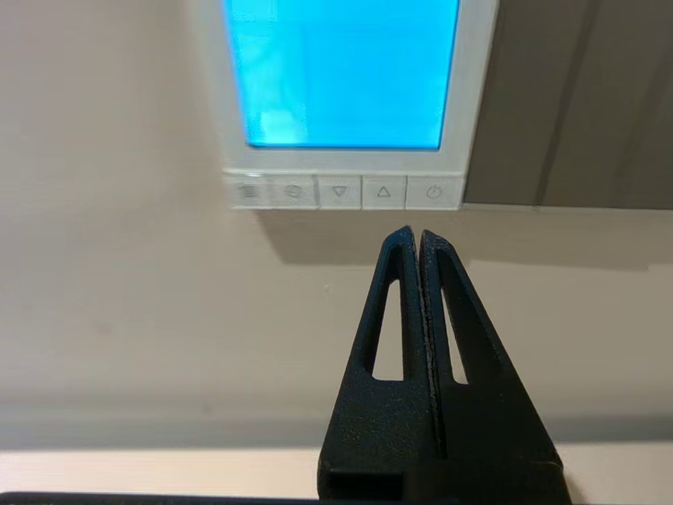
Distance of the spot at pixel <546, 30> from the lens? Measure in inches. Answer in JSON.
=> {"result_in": 5.1}
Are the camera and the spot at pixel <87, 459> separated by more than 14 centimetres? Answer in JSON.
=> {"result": true}
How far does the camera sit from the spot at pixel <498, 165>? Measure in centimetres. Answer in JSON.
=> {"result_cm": 15.9}
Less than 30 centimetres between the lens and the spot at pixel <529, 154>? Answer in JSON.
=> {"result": true}
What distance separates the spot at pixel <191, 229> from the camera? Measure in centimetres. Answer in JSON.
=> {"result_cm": 20.5}
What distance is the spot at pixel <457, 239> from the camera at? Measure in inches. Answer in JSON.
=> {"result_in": 8.0}
